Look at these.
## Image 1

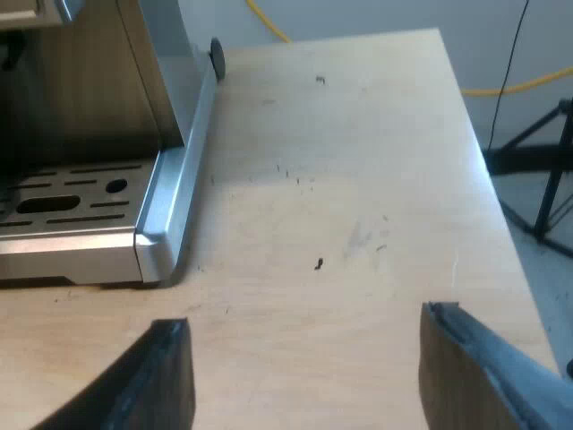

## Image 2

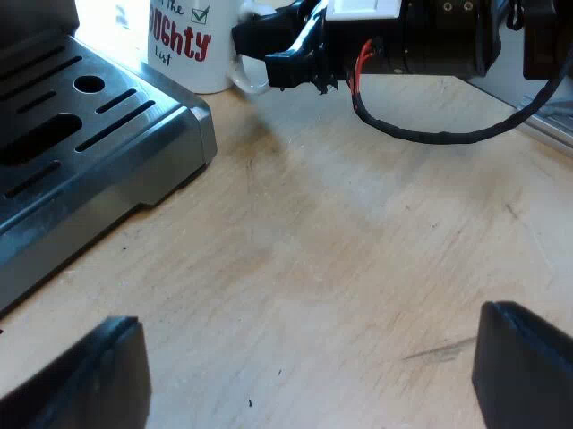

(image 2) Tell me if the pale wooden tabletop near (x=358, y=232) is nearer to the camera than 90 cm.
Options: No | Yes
Yes
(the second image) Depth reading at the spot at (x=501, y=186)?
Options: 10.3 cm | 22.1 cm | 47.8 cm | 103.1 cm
47.8 cm
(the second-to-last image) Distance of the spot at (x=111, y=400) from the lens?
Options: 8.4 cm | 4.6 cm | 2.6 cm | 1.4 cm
8.4 cm
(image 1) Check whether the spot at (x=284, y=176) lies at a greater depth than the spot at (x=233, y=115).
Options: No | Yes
No
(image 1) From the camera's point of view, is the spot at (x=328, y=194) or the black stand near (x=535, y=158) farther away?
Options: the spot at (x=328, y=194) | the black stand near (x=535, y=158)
the black stand near (x=535, y=158)
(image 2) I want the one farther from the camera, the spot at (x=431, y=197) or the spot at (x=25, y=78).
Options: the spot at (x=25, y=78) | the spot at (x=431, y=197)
the spot at (x=431, y=197)
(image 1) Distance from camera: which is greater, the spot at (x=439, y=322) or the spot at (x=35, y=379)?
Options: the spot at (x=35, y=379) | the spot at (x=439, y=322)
the spot at (x=35, y=379)
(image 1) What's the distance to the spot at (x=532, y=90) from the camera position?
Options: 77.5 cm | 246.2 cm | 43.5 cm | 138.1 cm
138.1 cm
